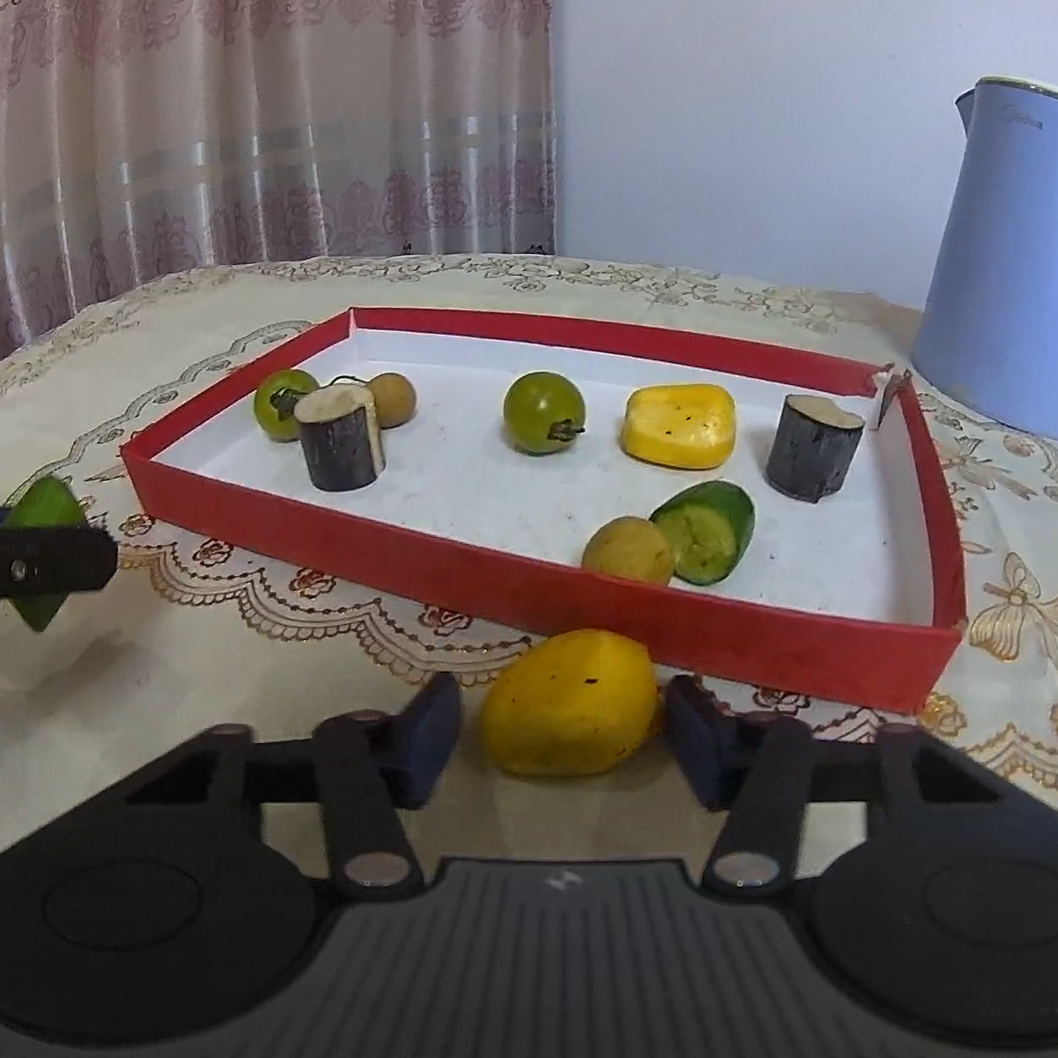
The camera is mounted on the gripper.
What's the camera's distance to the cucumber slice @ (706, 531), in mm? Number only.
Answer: 187
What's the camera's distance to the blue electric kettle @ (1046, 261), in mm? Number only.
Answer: 270
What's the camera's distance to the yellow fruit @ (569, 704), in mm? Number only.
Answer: 143
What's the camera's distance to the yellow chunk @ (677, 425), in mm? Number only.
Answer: 254
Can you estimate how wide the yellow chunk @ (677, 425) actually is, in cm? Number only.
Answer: 4.9
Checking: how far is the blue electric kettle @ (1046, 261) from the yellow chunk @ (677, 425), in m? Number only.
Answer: 0.276
